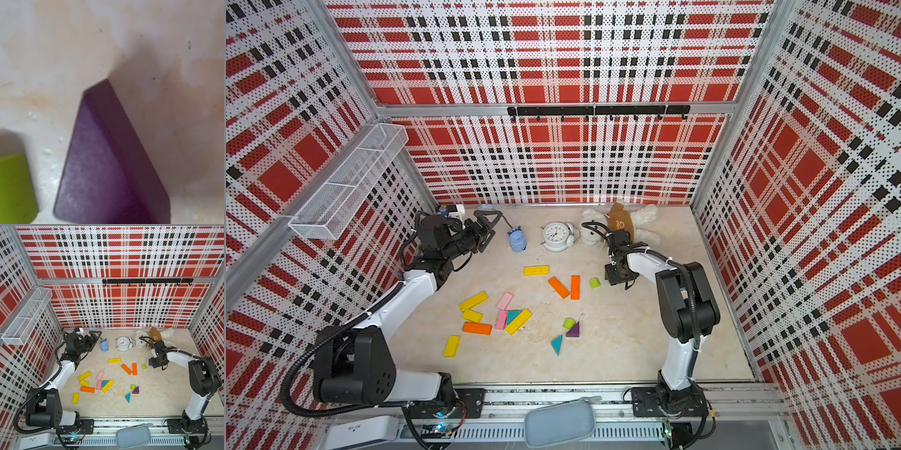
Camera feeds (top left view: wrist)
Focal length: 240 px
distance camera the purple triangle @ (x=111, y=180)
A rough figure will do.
About 84 mm.
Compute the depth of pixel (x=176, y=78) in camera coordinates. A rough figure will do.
About 101 mm.
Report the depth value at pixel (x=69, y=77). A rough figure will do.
About 110 mm.
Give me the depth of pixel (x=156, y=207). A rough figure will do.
About 92 mm.
